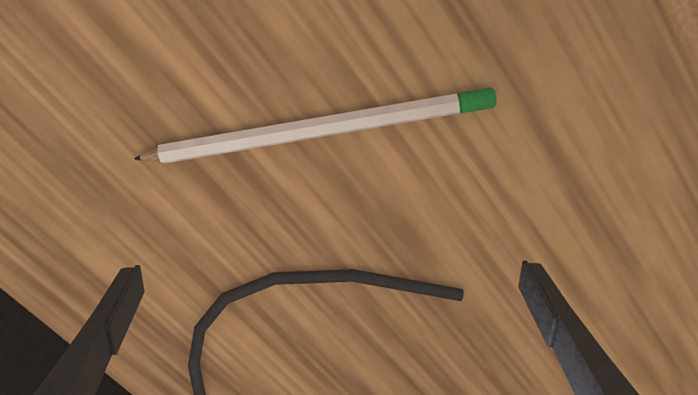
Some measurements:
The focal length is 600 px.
**Question:** Tell me the distance from the camera to the spot at 39,254. Answer in inches. Roughly is fine.
**Answer:** 9 inches.

**Question:** Distance of the pencil located at 323,126 from the lens? Answer in inches. Roughly is fine.
**Answer:** 8 inches.

**Question:** what is distance between the pencil located at 323,126 and the spot at 570,137
Answer in inches. Roughly is fine.
**Answer:** 4 inches.

**Question:** More than 6 inches between the camera and the spot at 433,156? Yes or no?
**Answer:** Yes.

**Question:** If I drew a straight line from the spot at 237,281 to the spot at 39,254, how long would it be? Answer in inches. Roughly is fine.
**Answer:** 3 inches.

**Question:** What is the true 3D distance from the spot at 466,312 to the spot at 433,156? Answer in inches. Roughly is fine.
**Answer:** 3 inches.

**Question:** The spot at 570,137 and the spot at 466,312: which of them is farther from the lens?
**Answer:** The spot at 466,312.

